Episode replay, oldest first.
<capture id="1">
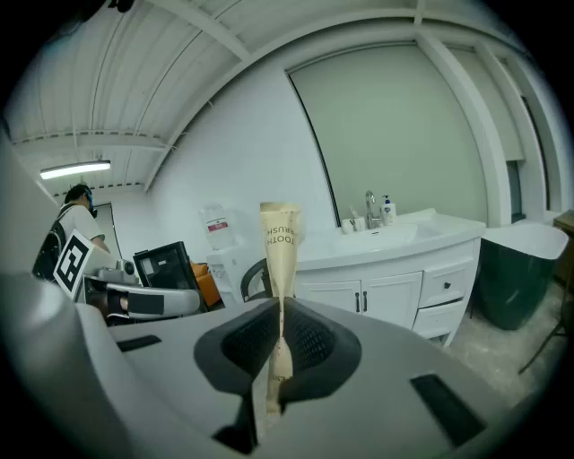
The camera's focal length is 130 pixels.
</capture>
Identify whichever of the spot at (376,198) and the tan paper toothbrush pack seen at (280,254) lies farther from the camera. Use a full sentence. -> In this photo, of the spot at (376,198) and the tan paper toothbrush pack seen at (280,254), the more distant one is the spot at (376,198).
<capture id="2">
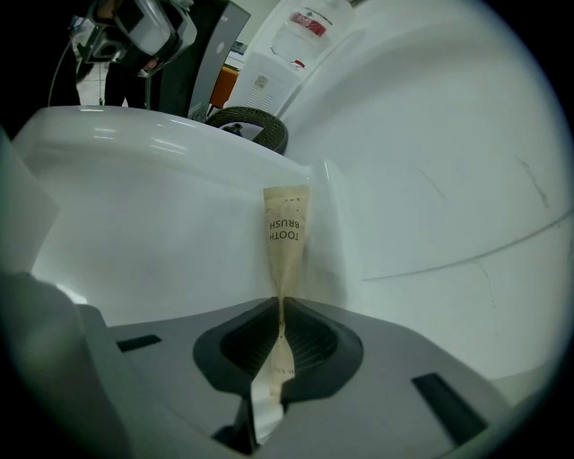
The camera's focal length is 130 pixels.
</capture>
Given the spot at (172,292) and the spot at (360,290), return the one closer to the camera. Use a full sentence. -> Between the spot at (172,292) and the spot at (360,290), the lens is nearest to the spot at (172,292).
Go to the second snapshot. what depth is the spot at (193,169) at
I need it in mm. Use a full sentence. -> In camera coordinates, the spot at (193,169) has a depth of 118 millimetres.
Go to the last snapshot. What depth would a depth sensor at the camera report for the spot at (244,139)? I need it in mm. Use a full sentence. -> Along the camera's viewing axis, the spot at (244,139) is 145 millimetres out.
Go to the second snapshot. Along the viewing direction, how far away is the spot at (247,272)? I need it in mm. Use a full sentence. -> The spot at (247,272) appears at a camera distance of 123 millimetres.
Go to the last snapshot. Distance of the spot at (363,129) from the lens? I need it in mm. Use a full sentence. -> The estimated depth of the spot at (363,129) from the camera is 165 millimetres.
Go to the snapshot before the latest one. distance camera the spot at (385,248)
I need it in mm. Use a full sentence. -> Along the camera's viewing axis, the spot at (385,248) is 470 millimetres out.
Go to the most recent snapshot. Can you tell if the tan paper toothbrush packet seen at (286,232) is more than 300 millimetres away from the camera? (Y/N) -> N
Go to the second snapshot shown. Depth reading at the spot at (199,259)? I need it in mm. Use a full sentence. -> The distance from the camera to the spot at (199,259) is 105 millimetres.
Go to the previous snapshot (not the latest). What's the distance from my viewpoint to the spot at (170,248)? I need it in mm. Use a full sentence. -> The distance between the camera and the spot at (170,248) comes out to 725 millimetres.
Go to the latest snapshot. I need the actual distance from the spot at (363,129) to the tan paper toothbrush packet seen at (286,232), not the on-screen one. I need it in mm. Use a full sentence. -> Between the spot at (363,129) and the tan paper toothbrush packet seen at (286,232), the distance is 203 millimetres.
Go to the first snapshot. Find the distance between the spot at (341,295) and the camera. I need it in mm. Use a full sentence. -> The estimated depth of the spot at (341,295) from the camera is 606 millimetres.
